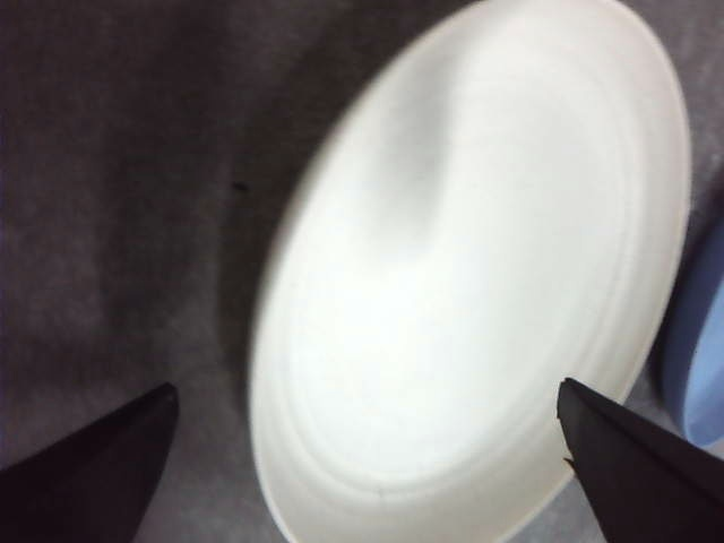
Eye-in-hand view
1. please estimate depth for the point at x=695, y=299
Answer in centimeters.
Maybe 28.2 centimeters.
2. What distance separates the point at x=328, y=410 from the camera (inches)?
6.5 inches from the camera.
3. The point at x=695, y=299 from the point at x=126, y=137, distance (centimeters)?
Just about 28.9 centimeters.
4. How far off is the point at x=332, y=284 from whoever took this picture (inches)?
About 6.1 inches.
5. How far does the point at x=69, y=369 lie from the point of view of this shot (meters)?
Estimated at 0.121 meters.
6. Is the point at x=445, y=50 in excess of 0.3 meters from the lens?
no
